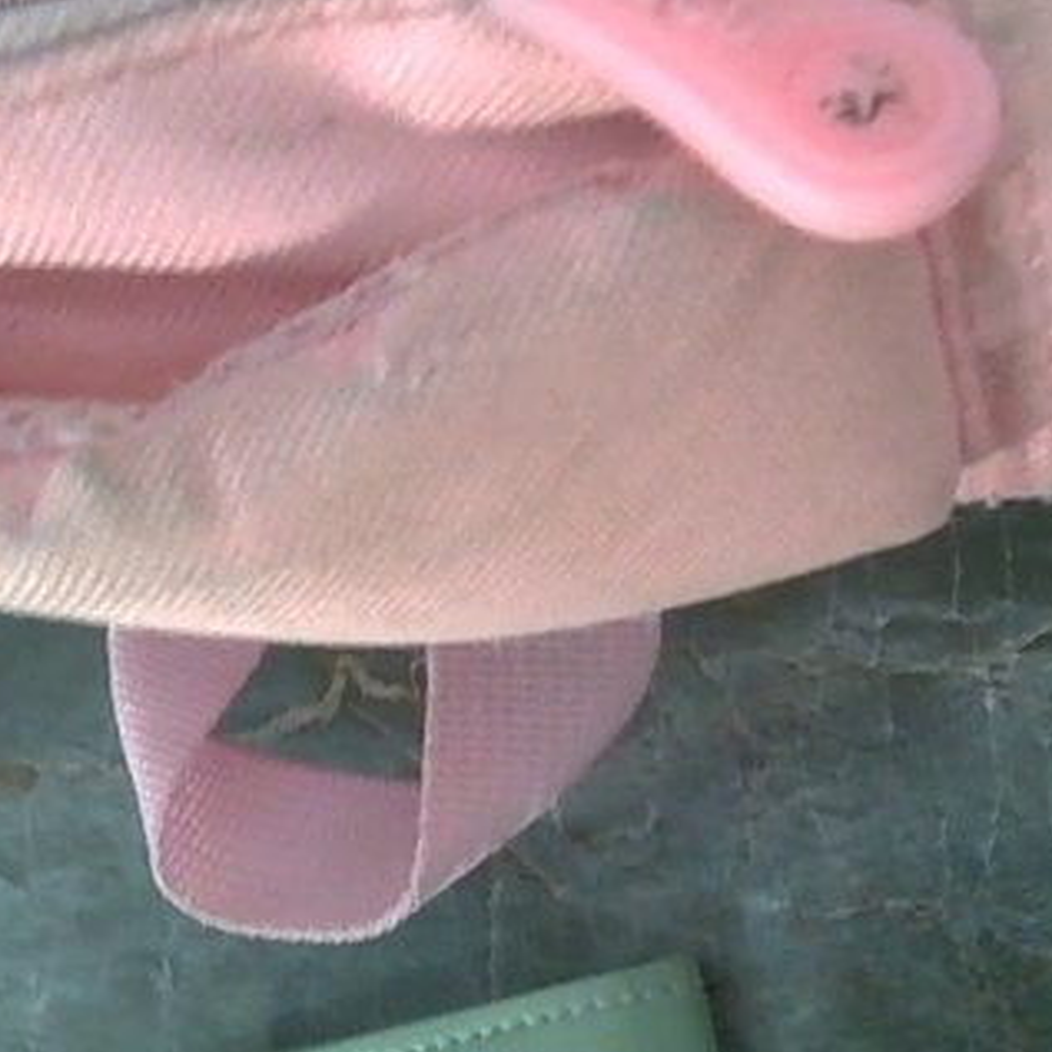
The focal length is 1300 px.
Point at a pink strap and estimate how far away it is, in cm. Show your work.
Location: (267, 844)
Opposite edges: (133, 788), (574, 779)
Size in pixels = √((574 − 133)² + (788 − 779)²) = 441 px
True size ≈ 5.2 cm
Depth = focal length × true size / size in pixels = 1300 × 5.2 / 441 = 15.3 cm
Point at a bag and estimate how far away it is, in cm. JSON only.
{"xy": [592, 270], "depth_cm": 8.2}
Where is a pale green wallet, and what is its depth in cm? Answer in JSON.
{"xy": [635, 1020], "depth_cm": 14.9}
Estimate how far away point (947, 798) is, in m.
0.155
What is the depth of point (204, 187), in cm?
8.7
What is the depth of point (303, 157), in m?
0.085
